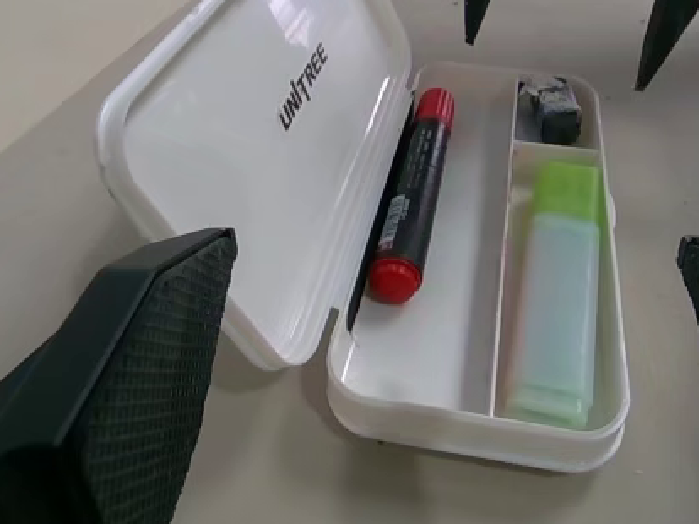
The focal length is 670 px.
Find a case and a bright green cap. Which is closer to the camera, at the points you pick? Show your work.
Case: at (257, 124), depth ≈ 19.7 cm
Bright green cap: at (566, 188), depth ≈ 24.4 cm
Depths: 19.7 < 24.4
Closer to the camera: case
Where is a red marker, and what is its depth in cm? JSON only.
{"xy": [397, 269], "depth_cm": 21.4}
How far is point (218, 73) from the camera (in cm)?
18.5
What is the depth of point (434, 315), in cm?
22.0
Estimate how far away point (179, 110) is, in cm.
16.6
